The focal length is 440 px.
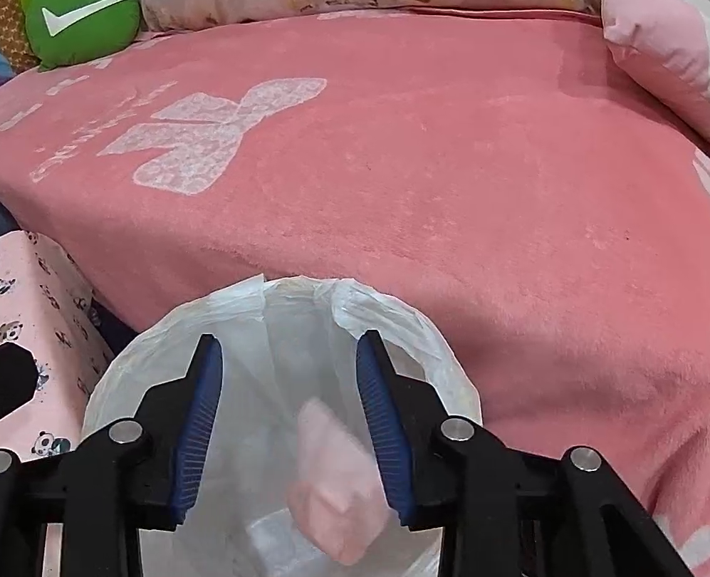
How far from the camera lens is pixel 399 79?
50.3cm

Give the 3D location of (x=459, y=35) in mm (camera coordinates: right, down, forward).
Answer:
(179, -387, 602)

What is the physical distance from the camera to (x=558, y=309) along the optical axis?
260 mm

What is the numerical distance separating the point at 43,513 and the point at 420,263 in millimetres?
262

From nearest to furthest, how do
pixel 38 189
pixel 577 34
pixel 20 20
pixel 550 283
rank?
pixel 550 283 → pixel 38 189 → pixel 577 34 → pixel 20 20

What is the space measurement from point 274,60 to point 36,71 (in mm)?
847

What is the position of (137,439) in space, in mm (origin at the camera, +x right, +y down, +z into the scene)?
(-41, 31, 76)

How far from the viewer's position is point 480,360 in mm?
283

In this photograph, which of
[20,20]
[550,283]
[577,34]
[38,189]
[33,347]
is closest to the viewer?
[550,283]

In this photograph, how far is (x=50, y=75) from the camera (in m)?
0.861

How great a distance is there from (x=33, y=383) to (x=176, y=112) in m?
0.511

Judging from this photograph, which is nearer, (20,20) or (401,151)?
(401,151)

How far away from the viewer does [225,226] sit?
34.2 centimetres

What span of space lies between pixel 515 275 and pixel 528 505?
0.729ft

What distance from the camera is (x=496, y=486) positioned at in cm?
7.2

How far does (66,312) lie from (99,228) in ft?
0.341

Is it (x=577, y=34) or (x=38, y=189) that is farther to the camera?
(x=577, y=34)

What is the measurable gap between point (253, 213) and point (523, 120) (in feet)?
0.924

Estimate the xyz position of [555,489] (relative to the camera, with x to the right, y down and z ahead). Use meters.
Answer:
(0.041, 0.040, 0.075)

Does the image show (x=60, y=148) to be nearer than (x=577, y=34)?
Yes

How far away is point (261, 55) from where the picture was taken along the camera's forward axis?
0.640m

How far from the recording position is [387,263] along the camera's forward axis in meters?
0.299

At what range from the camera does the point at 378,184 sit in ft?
1.175
